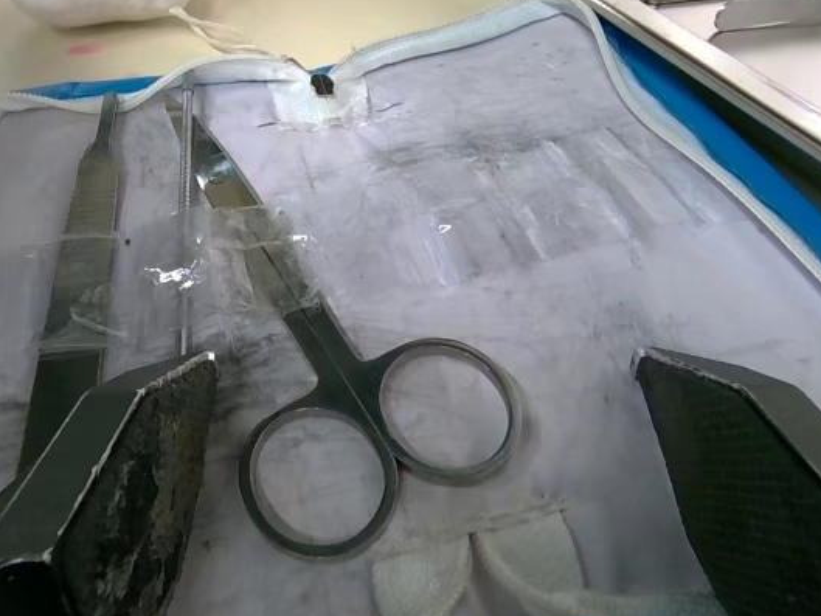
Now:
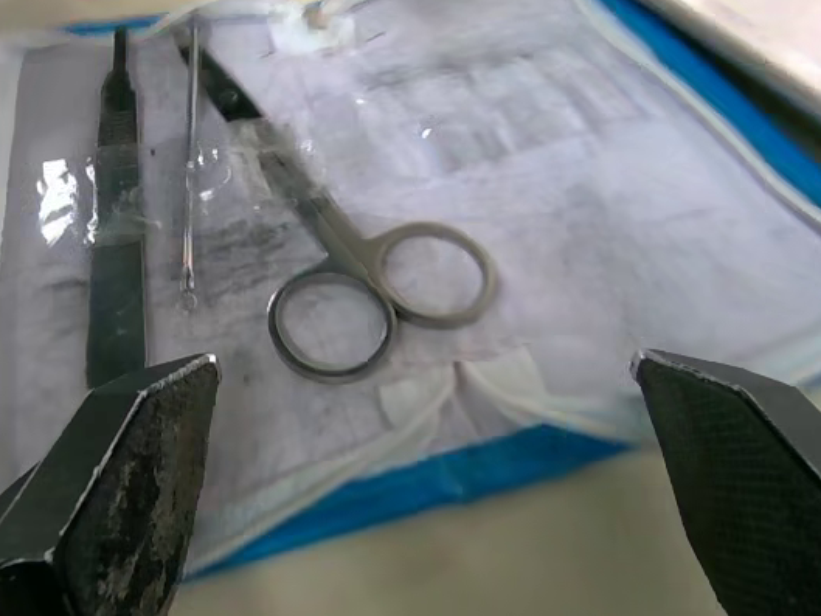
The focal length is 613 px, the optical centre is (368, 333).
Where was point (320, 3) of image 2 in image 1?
[330, 69]
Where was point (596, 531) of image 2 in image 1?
out of view
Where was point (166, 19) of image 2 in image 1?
[160, 81]
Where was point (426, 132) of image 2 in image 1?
[443, 227]
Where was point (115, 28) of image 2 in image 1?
[104, 91]
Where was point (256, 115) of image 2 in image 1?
[247, 200]
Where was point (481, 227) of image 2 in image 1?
[505, 350]
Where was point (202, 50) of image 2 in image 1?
[194, 119]
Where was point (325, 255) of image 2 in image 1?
[314, 378]
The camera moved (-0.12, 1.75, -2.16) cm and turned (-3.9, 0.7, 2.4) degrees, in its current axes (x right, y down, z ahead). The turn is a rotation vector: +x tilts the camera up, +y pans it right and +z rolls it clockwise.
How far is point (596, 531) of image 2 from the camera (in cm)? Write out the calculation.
In image 1: out of view, so can't triangulate
Estimated depth ≈ 9.8 cm
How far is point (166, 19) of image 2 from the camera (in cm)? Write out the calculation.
In image 1: (160, 81)
Lens distortion: small
With the camera's turn undone = (160, 81) rotated by (3.9, -0.7, -2.4) degrees = (133, 39)
Parallax in x = 133 - 166 = -33 px
Pixels from centre = 133 - 368 = -235 px
Depth = (focal length * move right - pixels from centre * move ahead) / parallax = (613 * (-0.12) - (-235) * (-2.16)) / (-33) = (-73.56 - 507.6) / (-33) = -581.16 / (-33) = 17.6 cm
